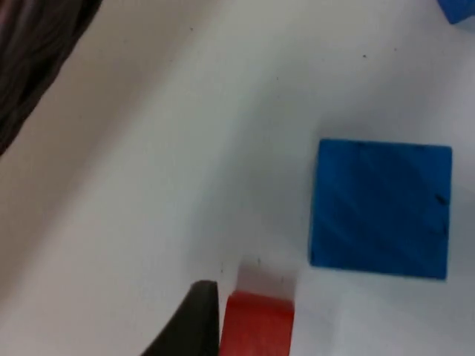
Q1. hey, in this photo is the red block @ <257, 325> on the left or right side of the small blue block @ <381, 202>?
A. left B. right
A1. A

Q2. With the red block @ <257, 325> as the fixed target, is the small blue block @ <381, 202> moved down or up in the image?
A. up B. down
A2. B

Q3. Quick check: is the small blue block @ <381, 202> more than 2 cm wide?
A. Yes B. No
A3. A

